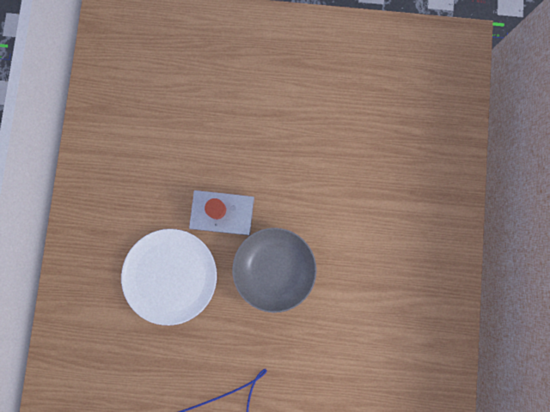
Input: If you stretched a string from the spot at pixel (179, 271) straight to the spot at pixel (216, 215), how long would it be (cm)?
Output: 15.4 centimetres
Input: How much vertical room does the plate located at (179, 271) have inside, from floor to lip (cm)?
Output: 1.3 centimetres
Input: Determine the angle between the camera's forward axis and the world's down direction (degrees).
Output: 6 degrees
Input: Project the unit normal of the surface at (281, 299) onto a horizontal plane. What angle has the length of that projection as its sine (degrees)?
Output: 40 degrees
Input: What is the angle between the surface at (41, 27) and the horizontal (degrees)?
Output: 90 degrees
